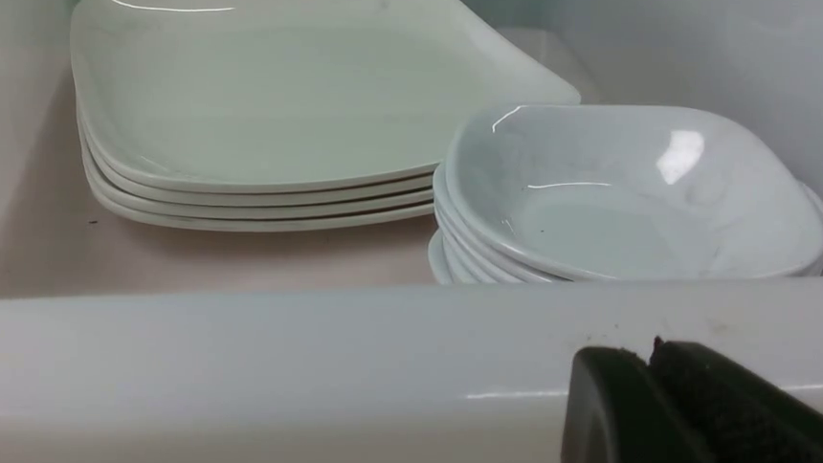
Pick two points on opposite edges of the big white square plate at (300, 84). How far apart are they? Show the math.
Actual size: about 23.4 cm
Opposite edges: (80, 104), (534, 60)
Size in the image = sqrt((534 - 80)^2 + (104 - 60)^2) = 456 px
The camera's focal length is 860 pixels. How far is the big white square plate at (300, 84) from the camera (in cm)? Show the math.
Depth = focal length * actual size / size in the image = 860 * 23.4 / 456 = 44.1 cm
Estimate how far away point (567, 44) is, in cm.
57.6
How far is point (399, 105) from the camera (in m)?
0.460
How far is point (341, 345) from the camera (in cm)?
13.0
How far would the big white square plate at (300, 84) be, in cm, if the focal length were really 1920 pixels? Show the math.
Depth = focal length * actual size / size in the image = 1920 * 23.4 / 456 = 98.5 cm
